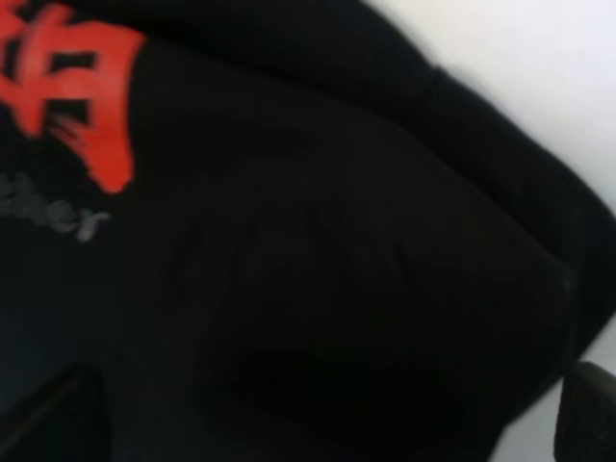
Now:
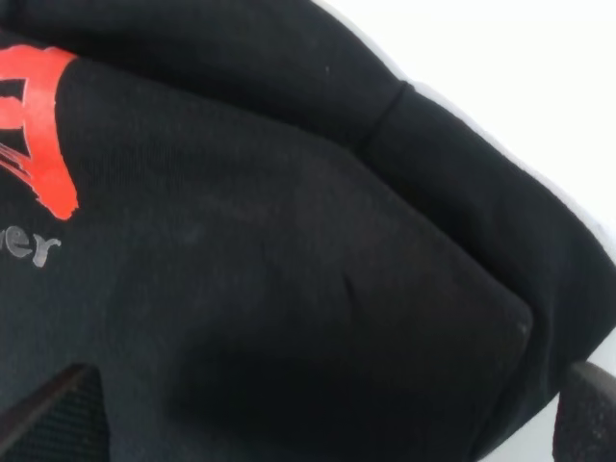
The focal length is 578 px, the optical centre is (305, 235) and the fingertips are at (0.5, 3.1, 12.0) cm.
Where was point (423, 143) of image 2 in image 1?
[455, 126]
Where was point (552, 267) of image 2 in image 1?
[575, 238]
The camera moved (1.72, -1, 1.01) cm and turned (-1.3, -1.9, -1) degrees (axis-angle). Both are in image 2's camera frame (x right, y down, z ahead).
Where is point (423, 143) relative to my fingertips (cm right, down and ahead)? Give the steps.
Same point in image 1: (455, 126)
Lens distortion: small
Corrected for the turn = (455, 126) rotated by (1.3, 1.9, 1) degrees = (478, 114)
Disparity in x = 478 − 423 = 55 px
Pixels from centre = 478 − 305 = 173 px
Depth = (focal length × move right − pixels from centre × move ahead) / disparity = (578 × 1.72 − 173 × 1.01) / 55 = (994.16 − 174.73) / 55 = 819.43 / 55 = 14.9 cm
Right of the camera = (x − centre x) × depth / focal length = (423 − 305) × 14.9 / 578 = 3.0 cm
Down from the camera = (y − centre y) × depth / focal length = (143 − 235) × 14.9 / 578 = -2.4 cm
From the fingertips = (right, down, depth) − fingertips = (3.0, -2.4, 14.9) − (0.5, 3.1, 12.0) = (2.5, -5.5, 2.9) cm
Is that point where the fingertips would close? no
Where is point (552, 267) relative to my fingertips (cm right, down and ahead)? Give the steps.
Same point in image 1: (575, 238)
Lens distortion: small
Corrected for the turn = (575, 238) rotated by (1.3, 1.9, 1) degrees = (599, 230)
Disparity in x = 599 − 552 = 47 px
Pixels from centre = 599 − 305 = 294 px
Depth = (focal length × move right − pixels from centre × move ahead) / disparity = (578 × 1.72 − 294 × 1.01) / 47 = (994.16 − 296.94) / 47 = 697.22 / 47 = 14.8 cm
Right of the camera = (x − centre x) × depth / focal length = (552 − 305) × 14.8 / 578 = 6.3 cm
Down from the camera = (y − centre y) × depth / focal length = (267 − 235) × 14.8 / 578 = 0.8 cm
From the fingertips = (right, down, depth) − fingertips = (6.3, 0.8, 14.8) − (0.5, 3.1, 12.0) = (5.8, -2.3, 2.8) cm
Is that point where the fingertips would close? no
